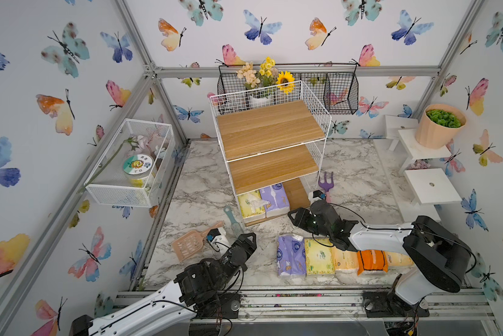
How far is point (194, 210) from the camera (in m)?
0.979
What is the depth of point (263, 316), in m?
0.742
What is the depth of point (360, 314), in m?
0.743
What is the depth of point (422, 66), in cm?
94.7
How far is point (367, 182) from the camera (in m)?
1.063
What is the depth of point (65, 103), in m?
0.619
